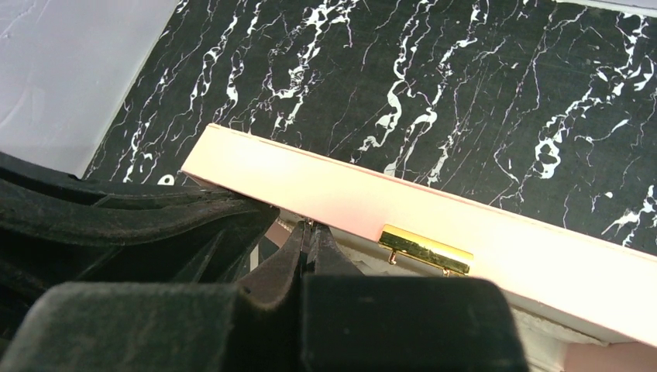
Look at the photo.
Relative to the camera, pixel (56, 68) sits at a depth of 47 centimeters.
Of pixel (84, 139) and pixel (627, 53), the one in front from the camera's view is pixel (627, 53).
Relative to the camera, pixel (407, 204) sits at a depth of 12 centimeters.
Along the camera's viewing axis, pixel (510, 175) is 35 centimeters out.
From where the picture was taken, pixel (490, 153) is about 36 centimeters away.
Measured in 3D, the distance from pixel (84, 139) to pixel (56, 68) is 11 centimeters.
